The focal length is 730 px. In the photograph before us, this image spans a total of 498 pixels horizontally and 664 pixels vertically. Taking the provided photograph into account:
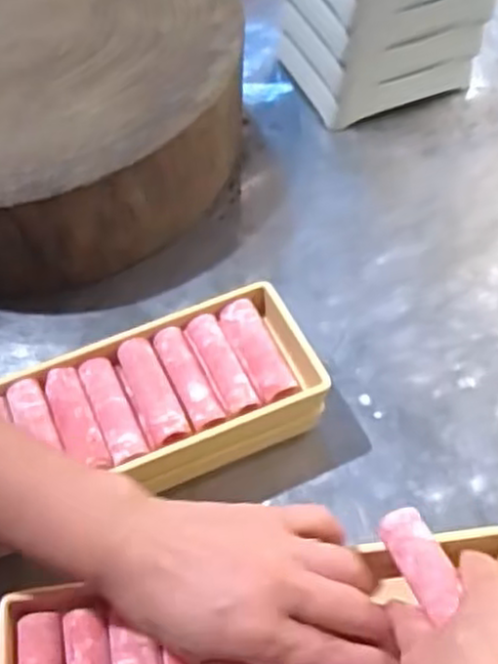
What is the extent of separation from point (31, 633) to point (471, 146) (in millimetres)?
572

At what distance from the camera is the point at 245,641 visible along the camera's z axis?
0.323 metres

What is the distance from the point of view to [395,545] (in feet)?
1.228

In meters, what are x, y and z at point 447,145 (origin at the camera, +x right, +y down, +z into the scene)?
(0.182, -0.172, 0.715)

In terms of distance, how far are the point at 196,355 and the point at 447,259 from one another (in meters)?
0.249

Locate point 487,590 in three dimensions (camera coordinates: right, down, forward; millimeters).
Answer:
(102, 113, 327)

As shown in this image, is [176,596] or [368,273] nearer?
[176,596]

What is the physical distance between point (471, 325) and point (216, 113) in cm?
25.9

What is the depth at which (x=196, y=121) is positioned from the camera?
562mm

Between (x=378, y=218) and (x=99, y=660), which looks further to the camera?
(x=378, y=218)

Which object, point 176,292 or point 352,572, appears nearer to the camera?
point 352,572

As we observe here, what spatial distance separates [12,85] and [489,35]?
0.499m

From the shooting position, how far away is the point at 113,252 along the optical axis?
599mm

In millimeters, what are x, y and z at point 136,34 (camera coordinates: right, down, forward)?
(-97, -250, 619)

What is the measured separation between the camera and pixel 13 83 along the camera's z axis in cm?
58.8

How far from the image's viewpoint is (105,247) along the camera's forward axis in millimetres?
589

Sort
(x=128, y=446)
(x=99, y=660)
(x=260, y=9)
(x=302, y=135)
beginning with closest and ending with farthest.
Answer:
(x=99, y=660)
(x=128, y=446)
(x=302, y=135)
(x=260, y=9)

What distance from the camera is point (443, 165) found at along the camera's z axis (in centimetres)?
69.8

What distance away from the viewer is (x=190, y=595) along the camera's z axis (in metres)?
0.329

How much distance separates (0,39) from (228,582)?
504mm

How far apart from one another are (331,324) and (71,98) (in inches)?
10.87

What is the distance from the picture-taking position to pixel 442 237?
64.5 cm

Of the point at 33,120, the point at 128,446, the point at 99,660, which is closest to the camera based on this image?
the point at 99,660
